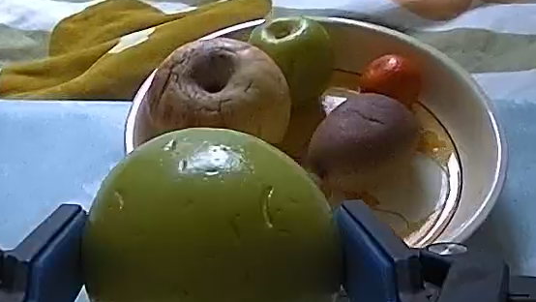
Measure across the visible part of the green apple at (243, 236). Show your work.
Real span ~ 4.9 cm
Edge pixels: (90, 301), (329, 201)
Span in pixels = sqrt((329 - 90)**2 + (301 - 201)**2) = 259 px
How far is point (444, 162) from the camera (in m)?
0.38
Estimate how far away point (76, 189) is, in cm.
38.8
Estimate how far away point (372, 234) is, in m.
0.12
